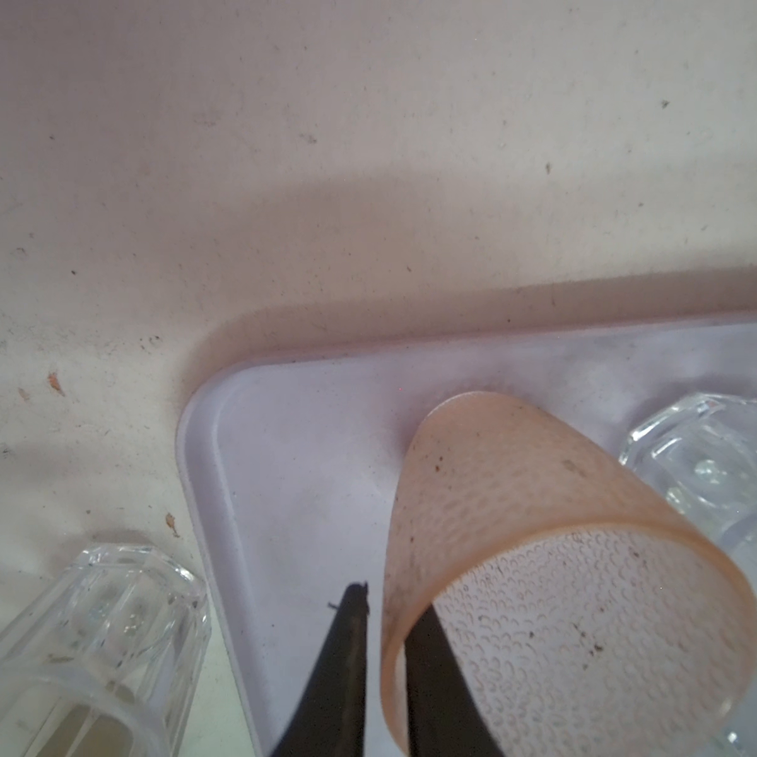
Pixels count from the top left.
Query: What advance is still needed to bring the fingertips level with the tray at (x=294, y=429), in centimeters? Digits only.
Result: 6.3
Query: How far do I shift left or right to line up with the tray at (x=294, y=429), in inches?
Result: 1.2 to the left
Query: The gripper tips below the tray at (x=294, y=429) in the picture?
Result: yes
